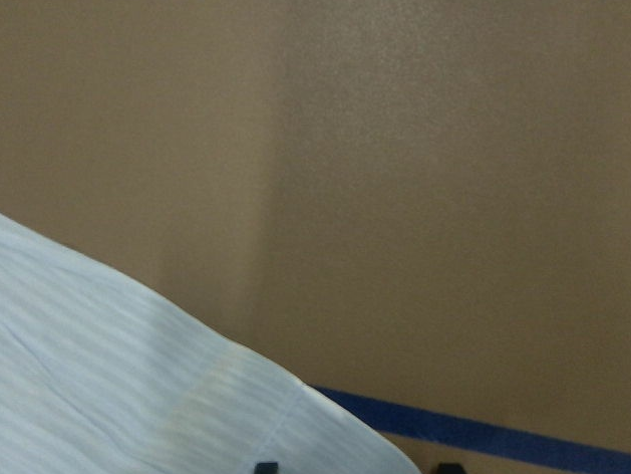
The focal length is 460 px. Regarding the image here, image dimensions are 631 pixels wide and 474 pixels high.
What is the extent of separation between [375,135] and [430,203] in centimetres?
3.0

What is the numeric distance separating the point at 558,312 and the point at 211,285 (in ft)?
0.38

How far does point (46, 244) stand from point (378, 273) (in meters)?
0.11

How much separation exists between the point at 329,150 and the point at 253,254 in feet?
0.14

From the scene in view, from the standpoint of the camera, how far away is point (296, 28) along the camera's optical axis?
0.517ft

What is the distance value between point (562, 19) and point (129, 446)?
0.664 ft

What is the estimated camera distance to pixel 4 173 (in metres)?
0.16

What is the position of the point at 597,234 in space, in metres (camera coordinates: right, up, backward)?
(0.094, 0.001, -0.154)

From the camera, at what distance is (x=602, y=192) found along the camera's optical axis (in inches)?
6.08

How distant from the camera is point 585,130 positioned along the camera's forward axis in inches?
6.11

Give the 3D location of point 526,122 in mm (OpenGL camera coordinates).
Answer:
(71, 39, -156)

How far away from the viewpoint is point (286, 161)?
0.16 meters

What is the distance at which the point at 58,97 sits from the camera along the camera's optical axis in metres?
0.16

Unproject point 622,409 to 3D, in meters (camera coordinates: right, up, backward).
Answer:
(0.101, -0.057, -0.152)

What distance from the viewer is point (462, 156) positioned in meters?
0.15

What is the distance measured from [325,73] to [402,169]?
0.04 metres

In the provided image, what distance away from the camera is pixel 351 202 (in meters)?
0.16

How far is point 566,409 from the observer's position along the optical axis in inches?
5.99
